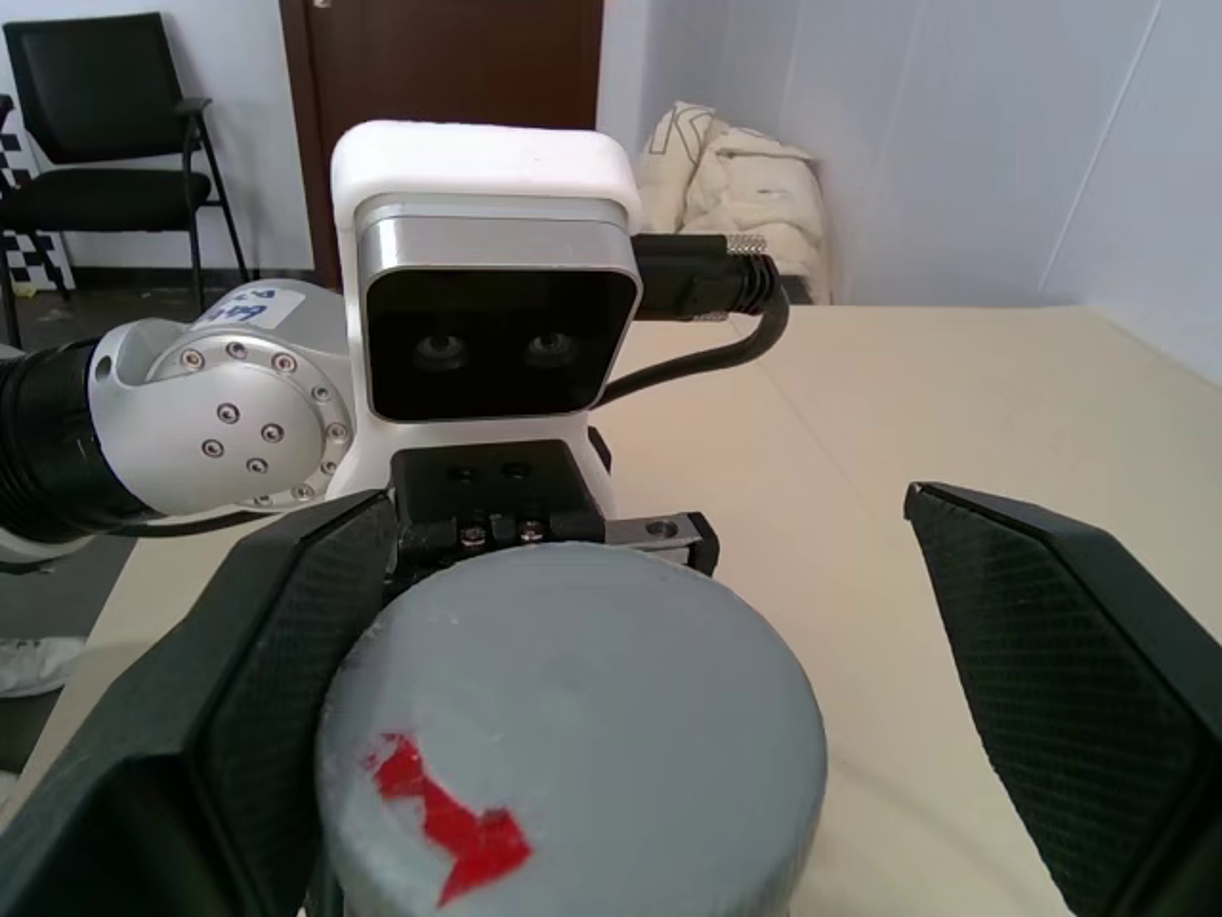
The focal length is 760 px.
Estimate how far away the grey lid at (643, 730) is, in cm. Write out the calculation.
True span ≈ 4.9 cm
Edges: (319, 730), (821, 730)
Apparent span = 821 - 319 = 502 px
Distance = focal length * true span / apparent span = 760 * 4.9 / 502 = 7.4 cm
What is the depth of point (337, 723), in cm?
7.2
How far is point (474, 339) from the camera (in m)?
0.125
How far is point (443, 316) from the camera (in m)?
0.118
